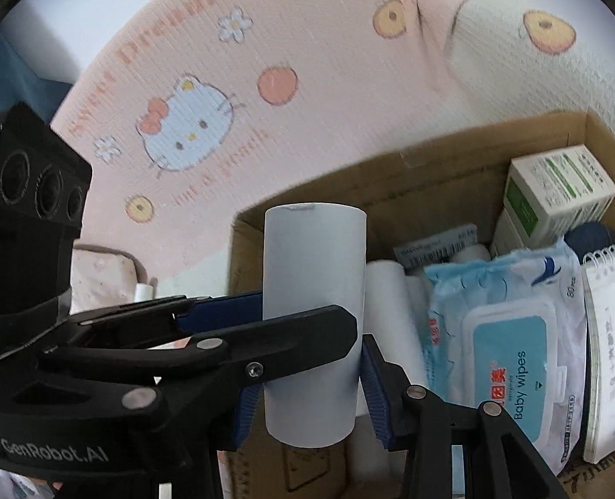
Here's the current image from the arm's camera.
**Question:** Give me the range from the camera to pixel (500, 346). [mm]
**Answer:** From the viewpoint of this photo, pixel (500, 346) is 114mm away.

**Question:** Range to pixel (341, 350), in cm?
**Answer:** The range from the camera to pixel (341, 350) is 9.2cm.

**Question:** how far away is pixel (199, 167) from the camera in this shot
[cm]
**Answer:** Along the camera's viewing axis, pixel (199, 167) is 45.6cm out.

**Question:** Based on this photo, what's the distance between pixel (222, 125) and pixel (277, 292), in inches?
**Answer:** Between pixel (222, 125) and pixel (277, 292), the distance is 16.8in.

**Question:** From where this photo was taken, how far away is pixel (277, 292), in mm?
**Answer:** The distance between the lens and pixel (277, 292) is 103mm.

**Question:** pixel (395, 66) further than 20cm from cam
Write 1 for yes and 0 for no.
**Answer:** 1

